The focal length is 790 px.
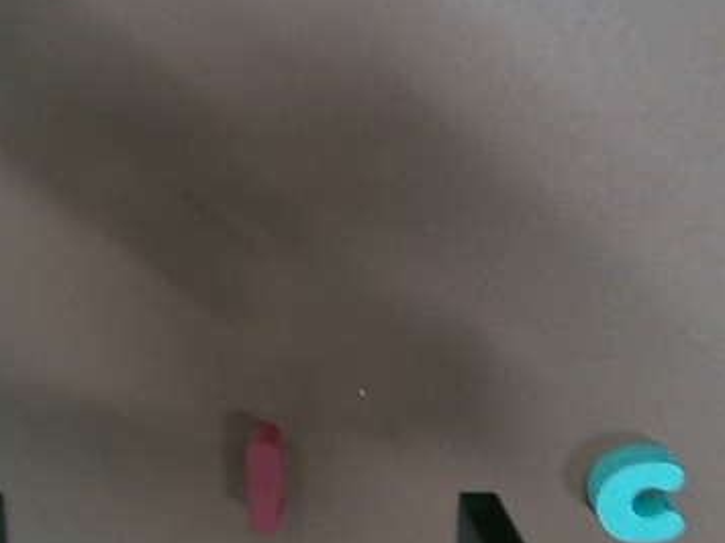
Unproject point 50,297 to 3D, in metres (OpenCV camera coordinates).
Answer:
(-0.077, 0.006, 0.190)

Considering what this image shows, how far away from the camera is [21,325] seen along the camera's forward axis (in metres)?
0.19

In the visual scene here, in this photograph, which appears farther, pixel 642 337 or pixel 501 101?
pixel 642 337

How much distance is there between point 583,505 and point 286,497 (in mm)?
77

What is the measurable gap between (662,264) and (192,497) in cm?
13.2

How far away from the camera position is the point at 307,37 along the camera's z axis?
6.63 inches

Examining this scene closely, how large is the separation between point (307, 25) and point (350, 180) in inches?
1.42

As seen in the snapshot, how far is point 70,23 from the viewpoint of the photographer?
0.541ft

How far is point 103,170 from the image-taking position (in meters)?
0.18

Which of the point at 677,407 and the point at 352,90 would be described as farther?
the point at 677,407

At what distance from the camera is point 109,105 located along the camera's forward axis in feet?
0.56

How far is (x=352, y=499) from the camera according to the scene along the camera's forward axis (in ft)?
0.70

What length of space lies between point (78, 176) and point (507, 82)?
10.0 cm

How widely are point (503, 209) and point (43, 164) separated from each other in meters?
0.11

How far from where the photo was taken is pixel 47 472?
0.686 feet

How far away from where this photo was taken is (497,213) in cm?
18.5

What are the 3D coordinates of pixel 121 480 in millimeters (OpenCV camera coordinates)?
(-65, 56, 211)

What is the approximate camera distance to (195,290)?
0.19m

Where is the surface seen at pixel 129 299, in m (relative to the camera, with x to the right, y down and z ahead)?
(-0.057, 0.007, 0.191)

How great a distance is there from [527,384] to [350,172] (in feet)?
0.23

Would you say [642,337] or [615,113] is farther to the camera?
[642,337]
